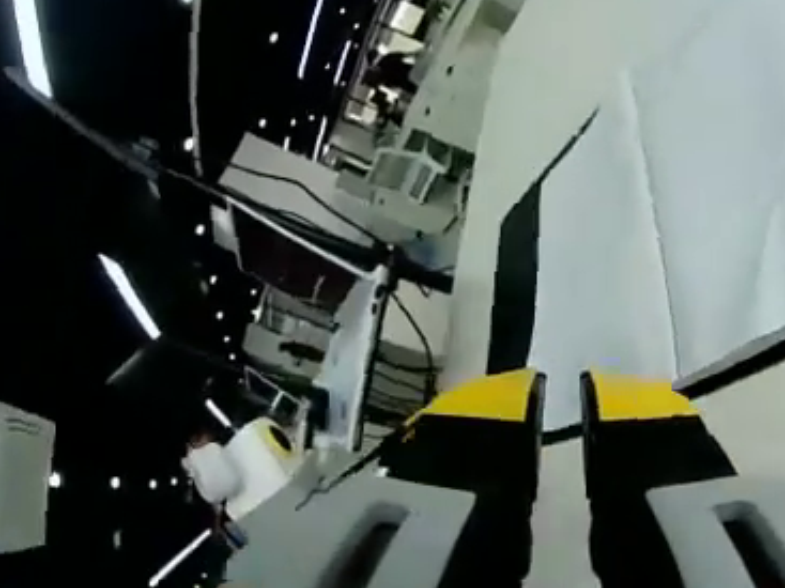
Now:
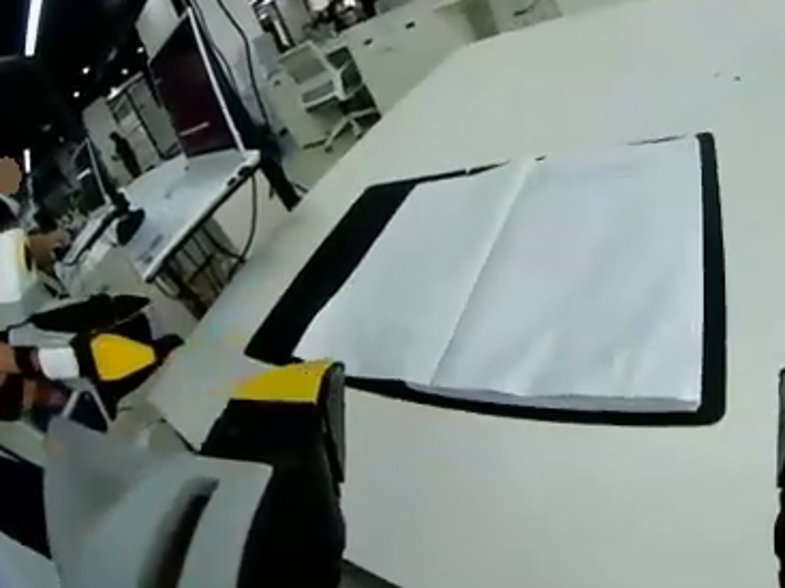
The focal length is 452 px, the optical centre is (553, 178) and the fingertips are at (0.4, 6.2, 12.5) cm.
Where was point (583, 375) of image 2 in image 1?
out of view
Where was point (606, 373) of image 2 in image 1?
out of view
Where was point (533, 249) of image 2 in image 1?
[690, 152]
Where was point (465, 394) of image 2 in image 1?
[729, 361]
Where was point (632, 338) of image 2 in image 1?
out of view
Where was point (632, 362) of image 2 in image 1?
out of view
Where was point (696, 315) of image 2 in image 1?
out of view
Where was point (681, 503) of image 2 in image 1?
out of view
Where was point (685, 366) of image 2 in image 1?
out of view
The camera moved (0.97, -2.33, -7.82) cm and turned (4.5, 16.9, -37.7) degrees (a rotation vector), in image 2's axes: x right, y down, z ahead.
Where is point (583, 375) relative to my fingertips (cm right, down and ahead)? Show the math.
In image 1: out of view, so can't triangulate
Depth by eye ≈ 26.2 cm
Right of the camera ≈ 1.9 cm
Down from the camera ≈ 12.3 cm
From the fingertips = (right, down, depth) - fingertips = (1.9, 12.3, 26.2) - (0.4, 6.2, 12.5) = (1.5, 6.1, 13.7) cm
Between the fingers? no
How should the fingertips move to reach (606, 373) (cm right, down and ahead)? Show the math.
In image 1: out of view, so can't triangulate
Depth by eye ≈ 25.9 cm
Right of the camera ≈ 3.3 cm
Down from the camera ≈ 12.0 cm
From the fingertips = (right, down, depth) - fingertips = (3.3, 12.0, 25.9) - (0.4, 6.2, 12.5) = (2.9, 5.8, 13.4) cm
Between the fingers? no
